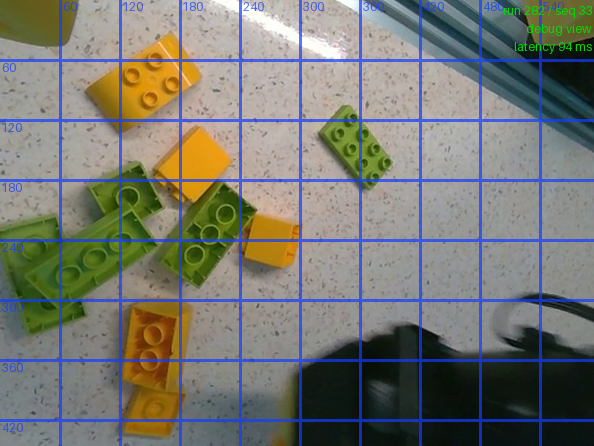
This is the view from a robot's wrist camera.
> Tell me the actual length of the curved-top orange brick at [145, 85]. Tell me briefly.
I'd say 63 millimetres.
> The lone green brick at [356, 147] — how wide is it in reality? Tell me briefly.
That'd be about 34 millimetres.
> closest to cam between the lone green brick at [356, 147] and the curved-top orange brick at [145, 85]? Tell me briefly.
The curved-top orange brick.
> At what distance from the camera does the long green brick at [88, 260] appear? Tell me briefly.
It's roughly 257 millimetres from the lens.
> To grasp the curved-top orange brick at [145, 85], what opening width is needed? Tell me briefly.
I'd estimate 31 millimetres.
